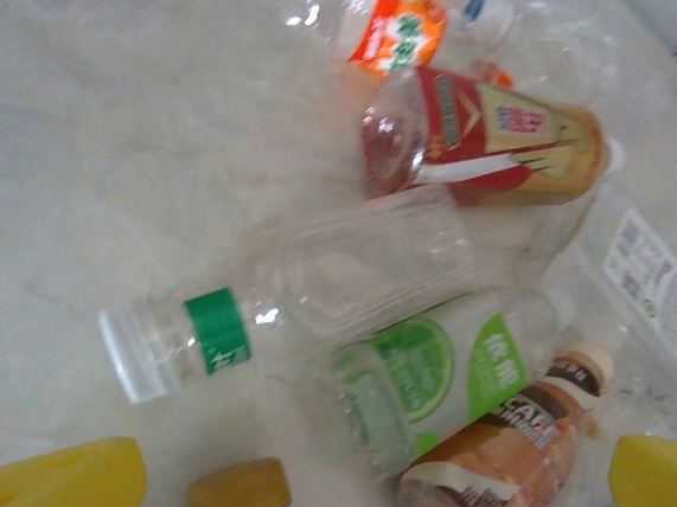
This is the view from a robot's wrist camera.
**If the two vertical halves of the frame changed places, would the brown coffee bottle located at (510, 463) be found to the right of the centre line?**
no

**Someone faces the lens and wants the yellow-brown cap located at (238, 499). Starting from the brown coffee bottle located at (510, 463), which way should they reach, their left or right?**
right

**Drawing a vertical line through the green label located at (415, 379), how many of the yellow-brown cap located at (238, 499) and the green label located at (415, 379) lie strictly to its right in the picture: none or one?**
none

